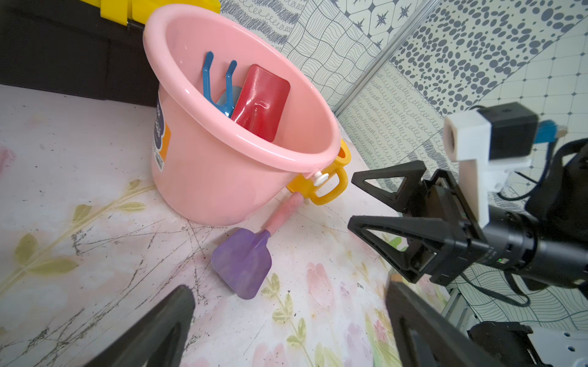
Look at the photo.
Measured sideways from the fingers, the position of the purple spade is sixty-six millimetres to the left.
Looking down the gripper's axis, the fingertips are behind the purple spade by one hundred forty-five millimetres.
